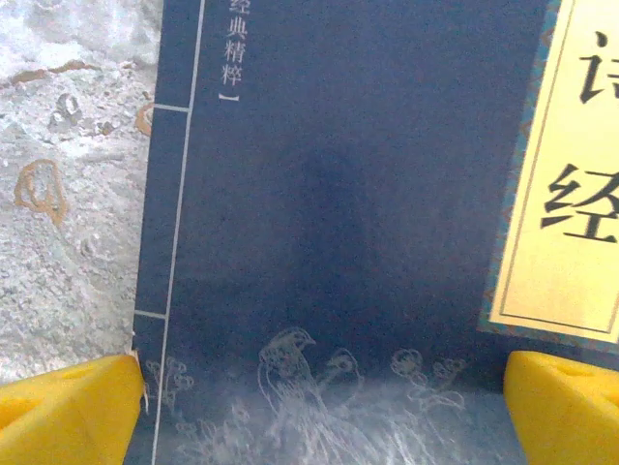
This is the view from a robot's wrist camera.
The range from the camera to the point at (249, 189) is 88 mm.
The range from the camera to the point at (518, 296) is 90 mm.
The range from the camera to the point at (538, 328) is 91 mm.
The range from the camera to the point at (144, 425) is 98 mm.
